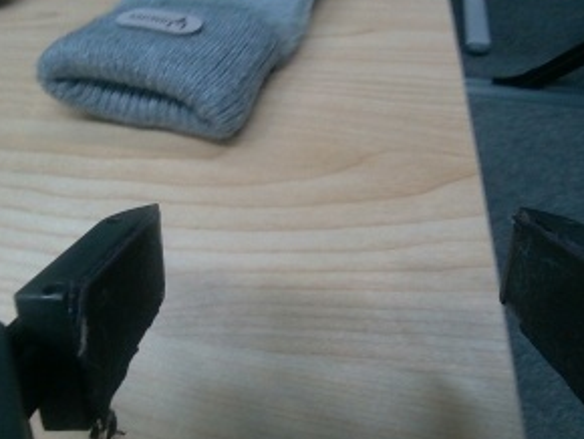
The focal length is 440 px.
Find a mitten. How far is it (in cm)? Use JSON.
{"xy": [166, 65], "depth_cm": 16.2}
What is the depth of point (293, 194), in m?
0.158
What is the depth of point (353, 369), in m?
0.117
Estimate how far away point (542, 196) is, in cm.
91.1
